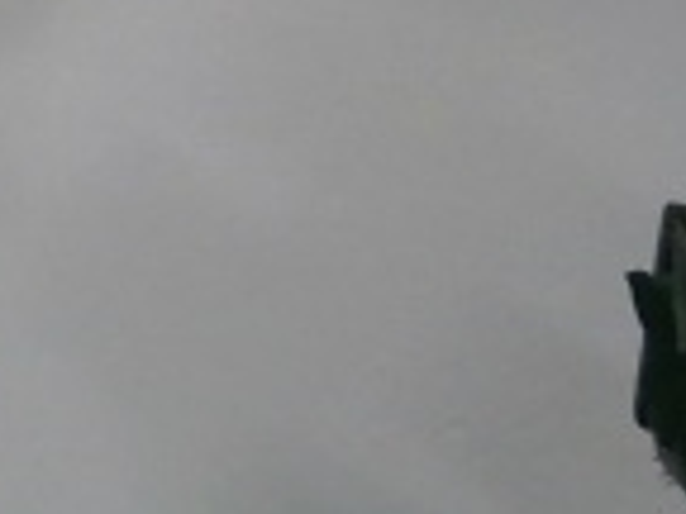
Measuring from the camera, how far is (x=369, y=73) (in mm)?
207

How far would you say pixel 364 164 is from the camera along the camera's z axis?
19.9 cm

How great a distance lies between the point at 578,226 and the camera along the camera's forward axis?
19.0cm

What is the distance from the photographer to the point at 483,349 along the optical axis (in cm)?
18.2

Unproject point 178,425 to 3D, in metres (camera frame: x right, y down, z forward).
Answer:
(-0.029, 0.029, 0.180)

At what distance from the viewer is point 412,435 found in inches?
6.94

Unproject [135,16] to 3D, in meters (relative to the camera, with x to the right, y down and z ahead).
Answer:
(-0.045, -0.052, 0.219)

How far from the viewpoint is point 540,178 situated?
0.195 metres

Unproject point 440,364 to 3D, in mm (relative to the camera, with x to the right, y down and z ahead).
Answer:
(16, 18, 181)

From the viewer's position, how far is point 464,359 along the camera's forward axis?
18.1 cm

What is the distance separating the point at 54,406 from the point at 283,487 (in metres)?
0.044

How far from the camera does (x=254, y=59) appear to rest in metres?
0.211

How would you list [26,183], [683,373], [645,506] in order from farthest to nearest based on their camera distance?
1. [26,183]
2. [645,506]
3. [683,373]

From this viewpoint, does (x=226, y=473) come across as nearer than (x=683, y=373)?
No

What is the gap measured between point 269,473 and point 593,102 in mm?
92

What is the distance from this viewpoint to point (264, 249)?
0.632 ft

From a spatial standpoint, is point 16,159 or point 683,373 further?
point 16,159

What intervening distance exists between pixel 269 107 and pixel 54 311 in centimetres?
5.8

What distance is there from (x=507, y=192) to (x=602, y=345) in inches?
1.28

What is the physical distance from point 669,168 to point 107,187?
4.12 inches

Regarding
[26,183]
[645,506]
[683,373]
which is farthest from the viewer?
[26,183]

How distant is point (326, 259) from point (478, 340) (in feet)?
0.101

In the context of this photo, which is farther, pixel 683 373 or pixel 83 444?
pixel 83 444
